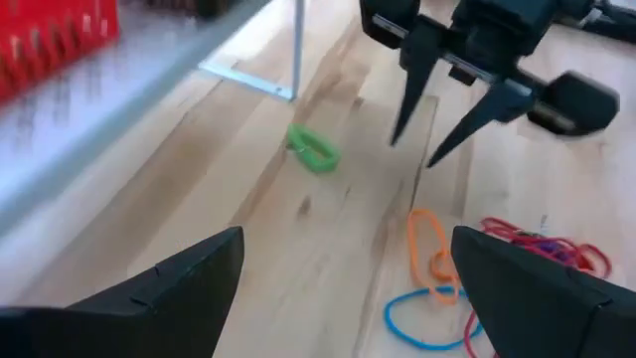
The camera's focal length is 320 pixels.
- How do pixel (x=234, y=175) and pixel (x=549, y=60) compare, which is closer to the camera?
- Pixel (x=234, y=175).
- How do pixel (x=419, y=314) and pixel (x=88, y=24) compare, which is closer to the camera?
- Pixel (x=88, y=24).
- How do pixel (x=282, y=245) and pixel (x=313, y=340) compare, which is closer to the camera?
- Pixel (x=313, y=340).
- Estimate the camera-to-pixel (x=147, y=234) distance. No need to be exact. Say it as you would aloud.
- Twenty-four centimetres.
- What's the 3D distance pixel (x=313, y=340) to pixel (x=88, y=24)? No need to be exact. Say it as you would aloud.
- Twenty-one centimetres.
